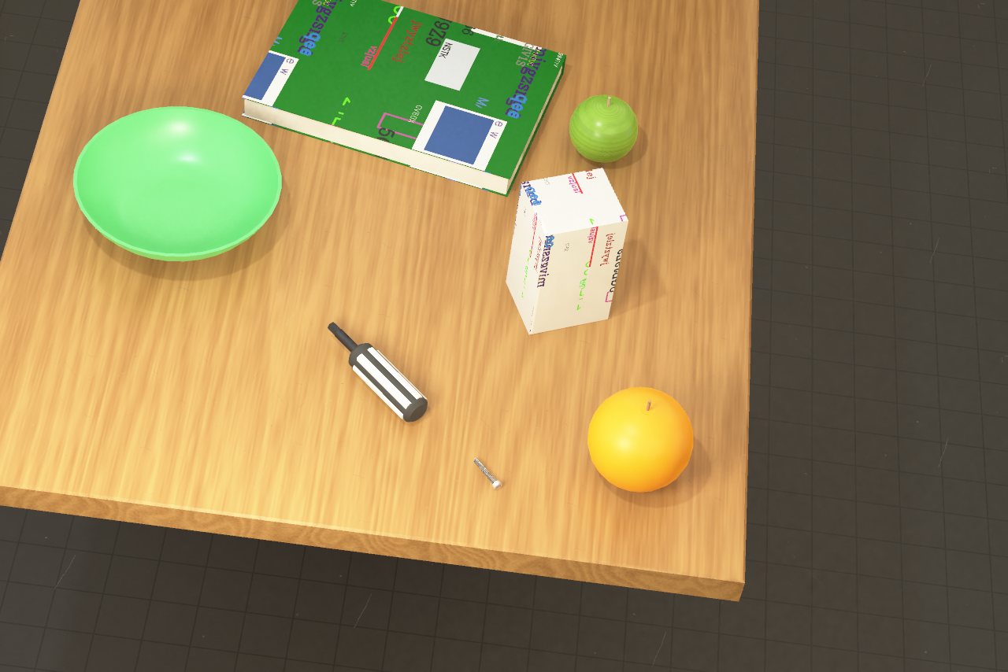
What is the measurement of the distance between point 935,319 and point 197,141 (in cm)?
122.9

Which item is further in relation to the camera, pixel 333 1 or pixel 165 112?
pixel 333 1

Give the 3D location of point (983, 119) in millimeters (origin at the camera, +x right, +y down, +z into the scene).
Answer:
(652, -295, 3173)

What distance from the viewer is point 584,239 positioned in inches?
73.32

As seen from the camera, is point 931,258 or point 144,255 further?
point 931,258

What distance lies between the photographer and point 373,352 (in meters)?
1.875

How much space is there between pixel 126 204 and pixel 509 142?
33.6 cm

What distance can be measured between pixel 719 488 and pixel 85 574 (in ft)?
3.139

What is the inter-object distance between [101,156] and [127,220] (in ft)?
0.201

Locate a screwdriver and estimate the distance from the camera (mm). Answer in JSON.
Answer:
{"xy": [383, 378], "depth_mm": 1861}

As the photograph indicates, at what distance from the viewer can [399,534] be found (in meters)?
1.795

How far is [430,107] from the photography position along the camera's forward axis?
6.769ft

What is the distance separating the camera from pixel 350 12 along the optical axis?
213.1 centimetres

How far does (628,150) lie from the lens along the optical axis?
2.055 meters

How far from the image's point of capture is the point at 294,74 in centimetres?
207.3

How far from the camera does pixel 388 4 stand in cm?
214.4

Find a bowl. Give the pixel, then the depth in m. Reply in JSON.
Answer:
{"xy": [177, 182], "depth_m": 2.001}

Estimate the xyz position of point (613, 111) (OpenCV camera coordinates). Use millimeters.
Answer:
(95, -196, 2037)

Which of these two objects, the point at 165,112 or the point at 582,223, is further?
the point at 165,112
